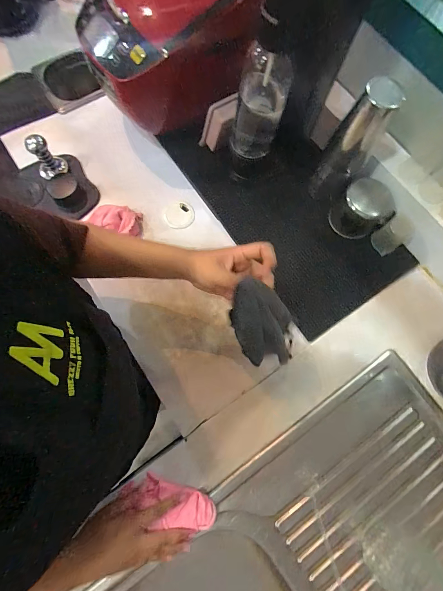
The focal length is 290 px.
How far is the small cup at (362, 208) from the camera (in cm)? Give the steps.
Endpoints: (334, 232), (388, 188)
Real size ≈ 14.4 cm
Size in pixels = √((388 − 334)² + (232 − 188)²) = 70 px
Distance from the camera = focal length × real size ÷ size in pixels = 290 × 14.4 ÷ 70 = 59.7 cm
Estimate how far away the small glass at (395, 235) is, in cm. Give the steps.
Endpoints: (375, 250), (411, 222)
Real size ≈ 9.2 cm
Size in pixels = √((411 − 375)² + (250 − 222)²) = 46 px
Distance from the camera = focal length × real size ÷ size in pixels = 290 × 9.2 ÷ 46 = 58.0 cm
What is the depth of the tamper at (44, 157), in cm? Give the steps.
Endpoints: (33, 134), (56, 177)
Real size ≈ 10.2 cm
Size in pixels = √((56 − 33)² + (177 − 134)²) = 49 px
Distance from the camera = focal length × real size ÷ size in pixels = 290 × 10.2 ÷ 49 = 60.4 cm
